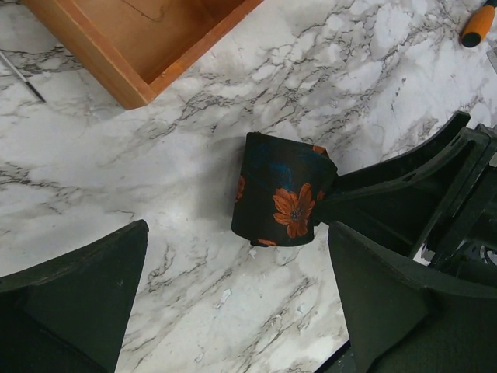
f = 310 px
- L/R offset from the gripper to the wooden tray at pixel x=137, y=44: 63 mm to the left.
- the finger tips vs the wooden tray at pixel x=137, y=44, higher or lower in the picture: Lower.
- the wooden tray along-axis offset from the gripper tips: 106 mm.
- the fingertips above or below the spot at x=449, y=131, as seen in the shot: Below.
